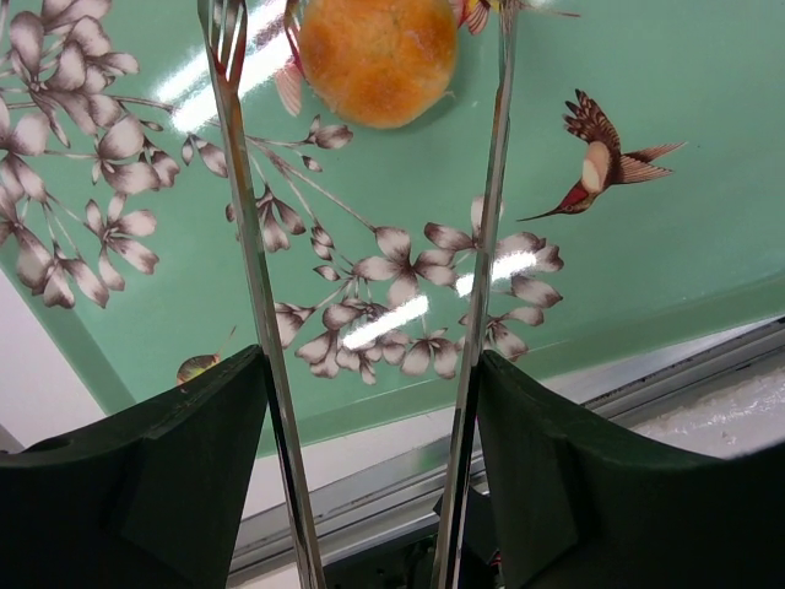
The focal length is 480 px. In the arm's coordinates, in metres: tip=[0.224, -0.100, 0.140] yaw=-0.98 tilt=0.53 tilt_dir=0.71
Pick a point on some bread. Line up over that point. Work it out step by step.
Bread: at (377, 58)
Where the gripper would land: (395, 254)
Error right in the picture ≈ -0.005 m
Error up in the picture ≈ 0.093 m
Picture right, in the arm's axes = (cos(yaw), sin(yaw)) = (cos(-0.98), sin(-0.98)) = (0.557, -0.830)
Picture up, in the arm's axes = (-sin(yaw), cos(yaw)) = (0.830, 0.557)
Move = error right * picture right + error up * picture up = -0.005 * (0.557, -0.830) + 0.093 * (0.830, 0.557) = (0.074, 0.056) m
New position = tip + move = (0.224, -0.100) + (0.074, 0.056) = (0.298, -0.044) m
Distance to move = sqrt(0.074^2 + 0.056^2) = 0.093 m
Already lined up (within 0.02 m)? 0.093 >= 0.02, so no
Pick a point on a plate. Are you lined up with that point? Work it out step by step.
Plate: at (658, 250)
Where the gripper would land: (395, 254)
Error right in the picture ≈ 0.140 m
Error up in the picture ≈ 0.005 m
Picture right, in the arm's axes = (cos(yaw), sin(yaw)) = (cos(-0.98), sin(-0.98)) = (0.557, -0.830)
Picture up, in the arm's axes = (-sin(yaw), cos(yaw)) = (0.830, 0.557)
Move = error right * picture right + error up * picture up = 0.140 * (0.557, -0.830) + 0.005 * (0.830, 0.557) = (0.082, -0.113) m
New position = tip + move = (0.224, -0.100) + (0.082, -0.113) = (0.306, -0.213) m
Distance to move = sqrt(0.082^2 + (-0.113)^2) = 0.140 m
Lined up (within 0.02 m)? 0.140 >= 0.02, so no
